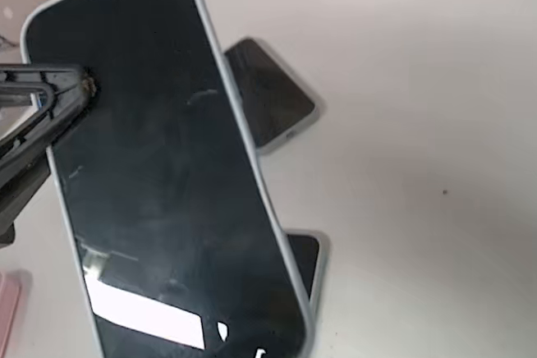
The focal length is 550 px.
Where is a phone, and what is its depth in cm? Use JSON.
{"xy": [192, 280], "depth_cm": 18.8}
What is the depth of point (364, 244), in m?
0.420
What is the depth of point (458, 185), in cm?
42.0
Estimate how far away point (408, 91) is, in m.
0.494
